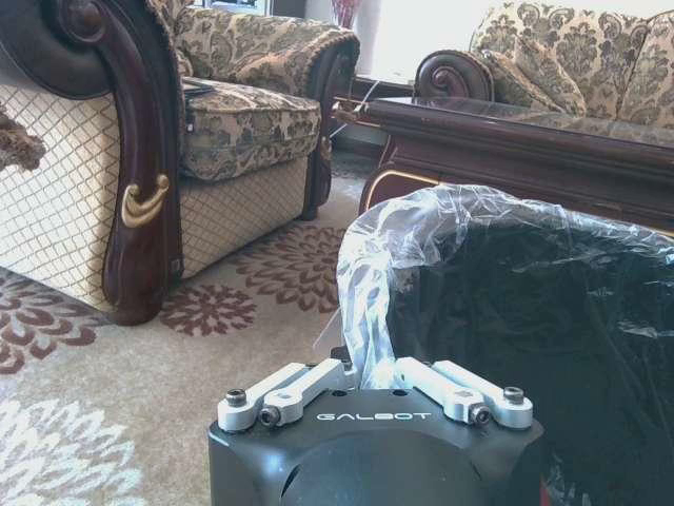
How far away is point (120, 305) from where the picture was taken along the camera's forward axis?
0.803 metres

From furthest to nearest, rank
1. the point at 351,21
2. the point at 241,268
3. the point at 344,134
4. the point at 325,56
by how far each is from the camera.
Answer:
the point at 344,134 > the point at 351,21 > the point at 325,56 > the point at 241,268

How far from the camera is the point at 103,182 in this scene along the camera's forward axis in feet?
2.348

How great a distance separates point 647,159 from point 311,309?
72.0cm

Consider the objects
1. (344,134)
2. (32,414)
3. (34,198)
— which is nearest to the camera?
(32,414)

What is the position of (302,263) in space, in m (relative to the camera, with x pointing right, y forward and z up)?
(-0.106, 1.227, -0.010)

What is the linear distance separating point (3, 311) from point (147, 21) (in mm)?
642

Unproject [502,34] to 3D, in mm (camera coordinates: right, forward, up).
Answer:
(807, 2017, 1107)

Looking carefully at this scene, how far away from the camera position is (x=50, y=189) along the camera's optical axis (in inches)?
29.85

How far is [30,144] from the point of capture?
545 mm

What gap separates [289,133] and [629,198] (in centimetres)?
77.9

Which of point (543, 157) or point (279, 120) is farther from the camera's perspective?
point (279, 120)

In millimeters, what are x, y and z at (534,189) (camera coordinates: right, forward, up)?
(270, 569, 97)

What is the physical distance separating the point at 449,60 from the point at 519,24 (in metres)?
0.672

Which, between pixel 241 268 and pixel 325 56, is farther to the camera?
pixel 325 56

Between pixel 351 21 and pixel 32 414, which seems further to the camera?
pixel 351 21

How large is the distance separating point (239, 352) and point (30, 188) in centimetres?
50.2

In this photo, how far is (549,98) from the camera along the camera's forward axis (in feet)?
5.380

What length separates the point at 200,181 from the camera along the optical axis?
908 millimetres

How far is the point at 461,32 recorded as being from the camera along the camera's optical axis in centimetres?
234.6

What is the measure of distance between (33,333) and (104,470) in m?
0.377

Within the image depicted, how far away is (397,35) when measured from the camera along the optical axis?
2.483 metres

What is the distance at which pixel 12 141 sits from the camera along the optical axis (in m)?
0.529
